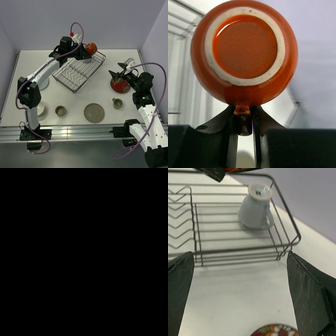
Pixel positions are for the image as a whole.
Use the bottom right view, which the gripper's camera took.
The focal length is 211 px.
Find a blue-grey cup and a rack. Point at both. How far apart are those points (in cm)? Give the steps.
Blue-grey cup: at (254, 206), depth ≈ 53.6 cm
Rack: at (195, 224), depth ≈ 56.8 cm
Offset in the image plane ≈ 16.5 cm
Depth offset = 56.8 − 53.6 = 3.2 cm
Distance = √(offset in the image plane² + depth offset²) = √(16.5² + 3.2²) = 16.8 cm
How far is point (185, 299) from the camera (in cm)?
13.1
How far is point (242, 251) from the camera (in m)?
0.541
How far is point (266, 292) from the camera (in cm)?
48.4
